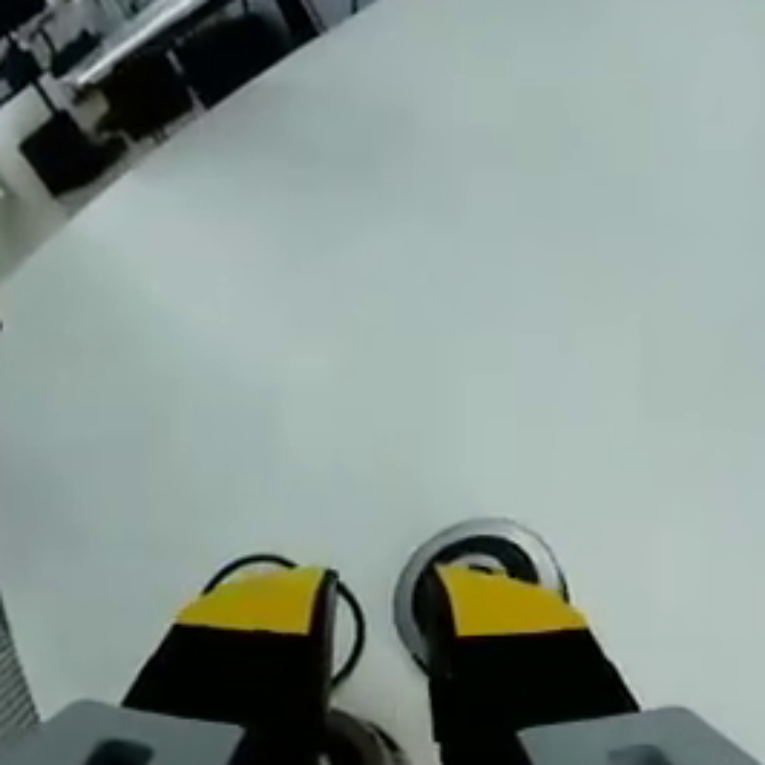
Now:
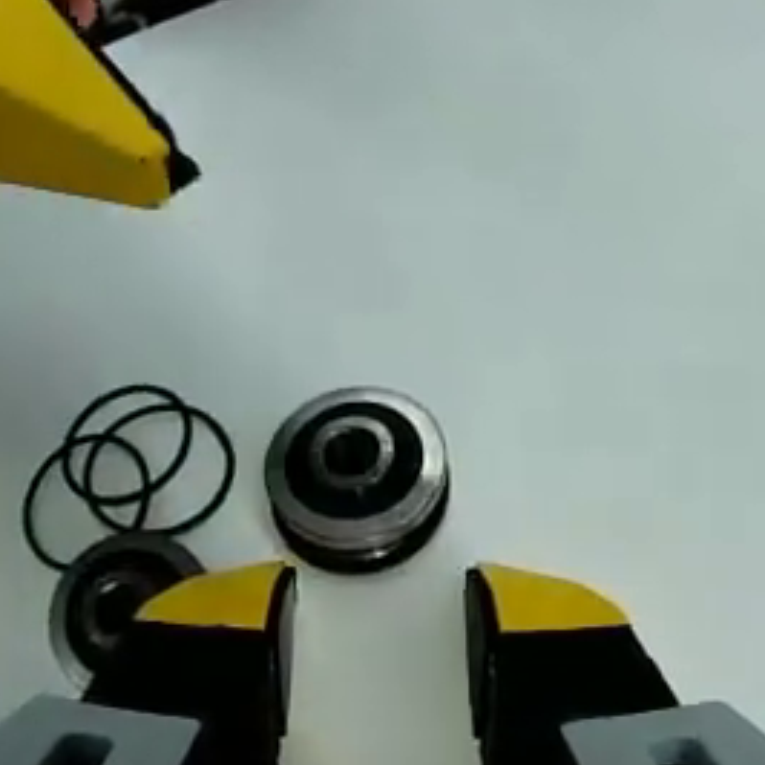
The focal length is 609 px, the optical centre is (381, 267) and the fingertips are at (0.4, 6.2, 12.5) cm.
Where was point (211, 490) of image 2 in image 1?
[350, 641]
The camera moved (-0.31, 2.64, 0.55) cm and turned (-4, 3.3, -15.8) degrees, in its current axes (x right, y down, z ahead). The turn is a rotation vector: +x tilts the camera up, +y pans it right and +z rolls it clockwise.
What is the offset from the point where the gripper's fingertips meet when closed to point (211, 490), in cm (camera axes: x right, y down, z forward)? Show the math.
Same point in image 1: (350, 641)
Lens distortion: too large to triangulate
Depth by eye ≈ 15.2 cm
Right of the camera ≈ -4.6 cm
Down from the camera ≈ 6.0 cm
From the fingertips = (right, down, depth) − fingertips = (-4.6, 6.0, 15.2) − (0.4, 6.2, 12.5) = (-5.0, -0.2, 2.7) cm
Between the fingers? no
